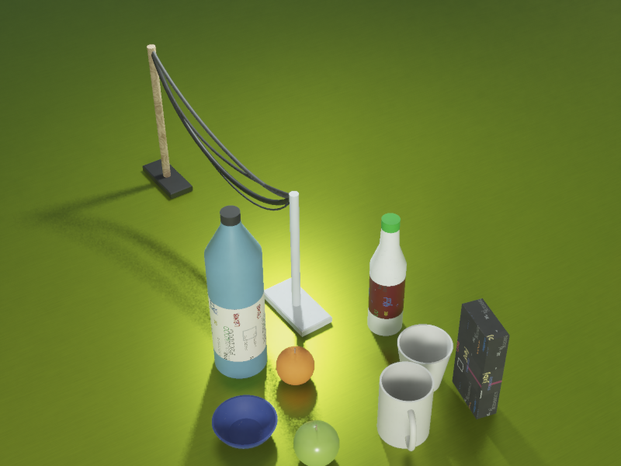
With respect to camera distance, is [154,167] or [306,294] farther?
[154,167]

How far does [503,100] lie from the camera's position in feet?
7.352

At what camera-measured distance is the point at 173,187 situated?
77.25 inches

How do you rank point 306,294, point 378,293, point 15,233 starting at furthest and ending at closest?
1. point 15,233
2. point 306,294
3. point 378,293

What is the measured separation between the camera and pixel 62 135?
84.24 inches

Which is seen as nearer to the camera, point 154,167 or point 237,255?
point 237,255

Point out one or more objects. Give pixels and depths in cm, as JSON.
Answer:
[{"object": "bowl", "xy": [244, 421], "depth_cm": 150.6}, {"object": "bottle", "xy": [387, 280], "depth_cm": 157.3}]

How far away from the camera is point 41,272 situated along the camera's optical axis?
5.862ft

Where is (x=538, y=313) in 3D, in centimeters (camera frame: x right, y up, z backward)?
(39.8, -14.1, -169.4)

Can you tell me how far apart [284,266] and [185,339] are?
0.251 meters

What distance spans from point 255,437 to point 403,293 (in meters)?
0.345

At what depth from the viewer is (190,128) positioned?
1.800 metres

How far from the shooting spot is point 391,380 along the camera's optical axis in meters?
1.479

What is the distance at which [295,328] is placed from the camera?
166.0cm

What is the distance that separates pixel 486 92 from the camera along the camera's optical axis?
7.441 ft

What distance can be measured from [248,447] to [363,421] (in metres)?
0.190

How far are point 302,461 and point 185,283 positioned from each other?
469 mm

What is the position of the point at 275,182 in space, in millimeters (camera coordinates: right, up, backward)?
(-73, 105, -2000)
